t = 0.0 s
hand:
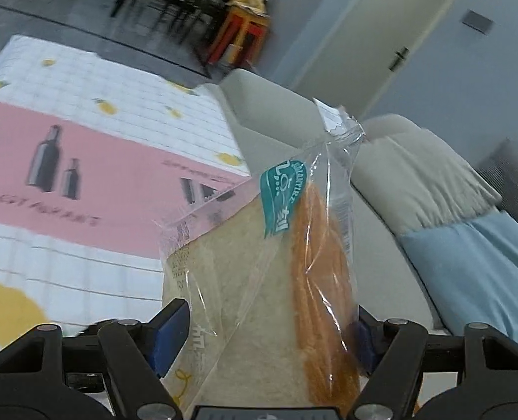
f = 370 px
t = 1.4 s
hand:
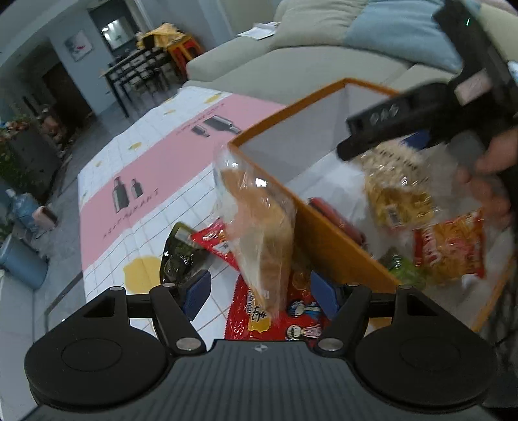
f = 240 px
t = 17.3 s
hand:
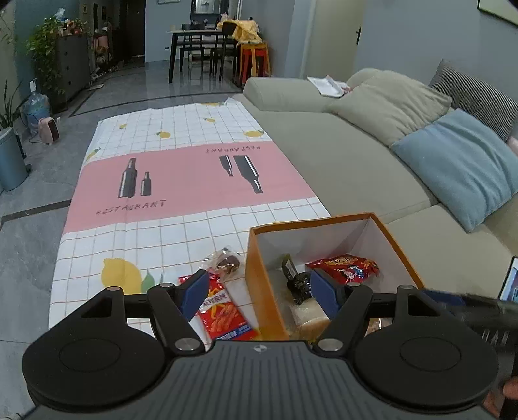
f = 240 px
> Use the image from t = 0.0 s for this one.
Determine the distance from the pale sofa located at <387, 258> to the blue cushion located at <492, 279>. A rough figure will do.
1 ft
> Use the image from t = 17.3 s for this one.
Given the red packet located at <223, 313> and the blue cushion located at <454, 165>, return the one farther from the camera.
the blue cushion
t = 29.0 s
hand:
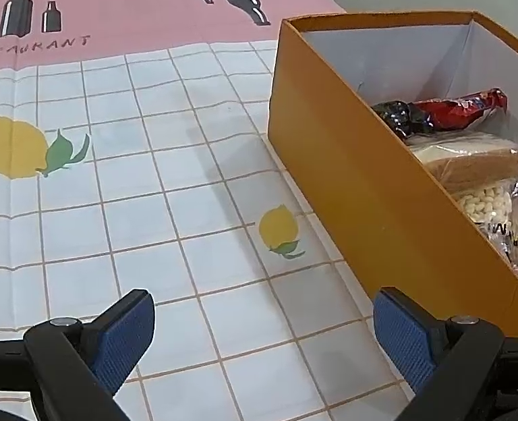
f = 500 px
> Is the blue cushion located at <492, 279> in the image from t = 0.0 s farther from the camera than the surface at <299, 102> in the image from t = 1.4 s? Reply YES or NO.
YES
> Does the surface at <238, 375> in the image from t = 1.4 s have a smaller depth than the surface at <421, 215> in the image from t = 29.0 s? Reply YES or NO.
YES
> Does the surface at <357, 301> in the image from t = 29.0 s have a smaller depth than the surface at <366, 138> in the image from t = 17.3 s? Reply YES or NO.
YES
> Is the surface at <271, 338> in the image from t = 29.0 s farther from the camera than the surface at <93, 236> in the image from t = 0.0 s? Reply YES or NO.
NO
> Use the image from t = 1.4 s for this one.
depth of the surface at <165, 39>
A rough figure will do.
7 ft
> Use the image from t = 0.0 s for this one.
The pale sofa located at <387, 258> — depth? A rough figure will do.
3 ft
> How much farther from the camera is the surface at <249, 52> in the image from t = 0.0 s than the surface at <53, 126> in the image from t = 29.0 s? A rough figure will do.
8 ft
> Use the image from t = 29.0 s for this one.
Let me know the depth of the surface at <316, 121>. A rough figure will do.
1 ft
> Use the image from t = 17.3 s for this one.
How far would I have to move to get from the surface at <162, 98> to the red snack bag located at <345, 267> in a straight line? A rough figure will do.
8 ft
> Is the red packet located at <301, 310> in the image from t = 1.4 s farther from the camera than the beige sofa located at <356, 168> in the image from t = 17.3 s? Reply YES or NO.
NO
